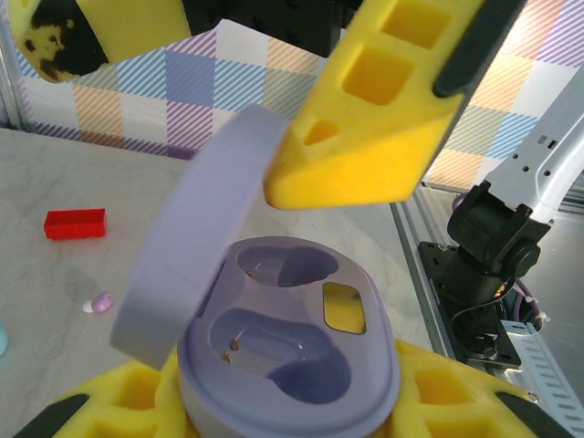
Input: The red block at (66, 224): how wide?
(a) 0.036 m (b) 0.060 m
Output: (a) 0.036 m
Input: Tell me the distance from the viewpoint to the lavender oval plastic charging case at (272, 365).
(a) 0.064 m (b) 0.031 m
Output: (a) 0.064 m
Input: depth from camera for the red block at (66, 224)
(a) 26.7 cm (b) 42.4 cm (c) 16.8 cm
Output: (b) 42.4 cm
